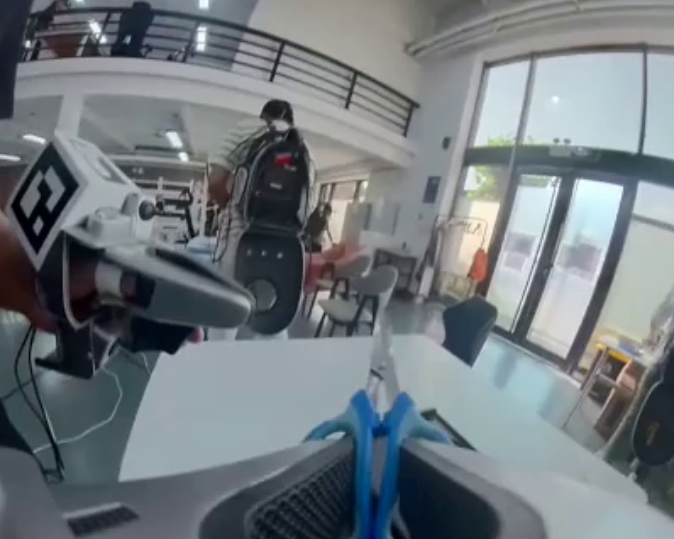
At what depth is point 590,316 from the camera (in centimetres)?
205.8

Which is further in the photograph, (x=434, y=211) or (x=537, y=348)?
(x=434, y=211)

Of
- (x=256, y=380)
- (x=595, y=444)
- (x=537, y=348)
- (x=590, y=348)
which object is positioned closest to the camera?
(x=256, y=380)

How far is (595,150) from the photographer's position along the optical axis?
2.072 metres

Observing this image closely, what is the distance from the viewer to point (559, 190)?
251.5cm

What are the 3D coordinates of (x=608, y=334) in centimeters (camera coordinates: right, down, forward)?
(302.4, 61.4, 183.4)

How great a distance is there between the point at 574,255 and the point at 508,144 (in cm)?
189.3

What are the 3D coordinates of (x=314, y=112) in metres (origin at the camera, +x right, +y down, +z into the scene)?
(-0.400, -2.381, 3.734)

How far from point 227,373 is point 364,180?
5656mm

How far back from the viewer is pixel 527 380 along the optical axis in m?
2.033

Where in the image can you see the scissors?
(380, 446)

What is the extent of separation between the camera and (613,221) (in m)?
1.921

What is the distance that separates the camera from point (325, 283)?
2.582m

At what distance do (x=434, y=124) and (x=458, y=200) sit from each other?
149.6 centimetres

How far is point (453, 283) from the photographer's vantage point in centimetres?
385.0

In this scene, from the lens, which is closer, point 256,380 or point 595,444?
point 256,380

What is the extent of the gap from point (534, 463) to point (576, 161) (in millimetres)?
3699

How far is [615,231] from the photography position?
1886 mm
